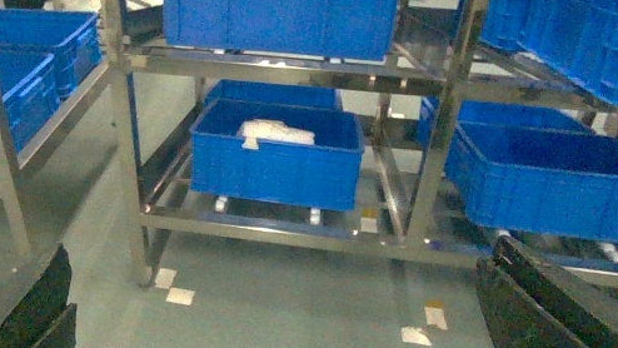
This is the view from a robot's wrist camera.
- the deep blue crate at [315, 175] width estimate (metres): 0.4
